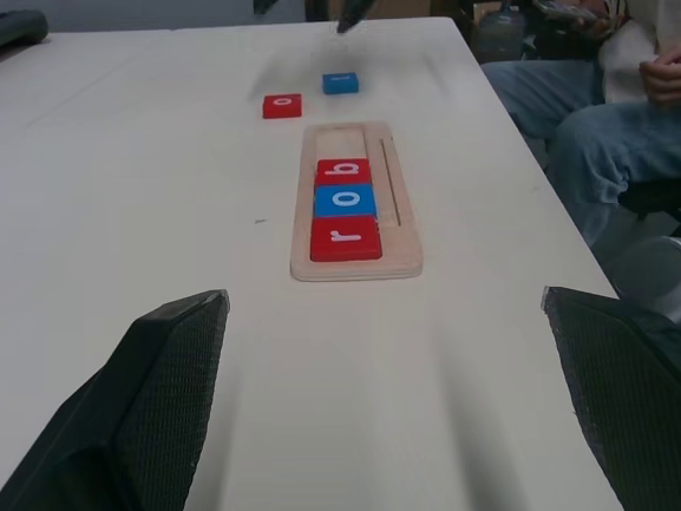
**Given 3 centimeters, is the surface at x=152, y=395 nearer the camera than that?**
No.

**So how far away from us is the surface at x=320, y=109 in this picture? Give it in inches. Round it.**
15 inches or so.

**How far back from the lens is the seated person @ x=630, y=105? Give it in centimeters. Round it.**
Depth: 86 centimeters.

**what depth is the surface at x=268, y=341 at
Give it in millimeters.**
Somewhere near 185 millimeters.

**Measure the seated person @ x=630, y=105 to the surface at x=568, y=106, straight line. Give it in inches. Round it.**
Approximately 6 inches.

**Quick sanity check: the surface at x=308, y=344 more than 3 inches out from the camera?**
Yes.

